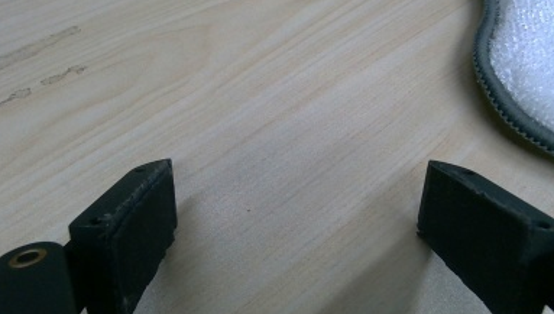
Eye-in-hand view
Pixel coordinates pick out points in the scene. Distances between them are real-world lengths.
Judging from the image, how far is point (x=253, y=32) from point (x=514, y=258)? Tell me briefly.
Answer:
Best guess: 5.1 in.
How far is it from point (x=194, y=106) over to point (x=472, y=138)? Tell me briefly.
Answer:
approx 4.3 in
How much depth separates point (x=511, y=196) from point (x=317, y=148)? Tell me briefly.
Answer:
Just about 1.9 in.
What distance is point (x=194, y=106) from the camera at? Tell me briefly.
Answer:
Close to 5.0 in.
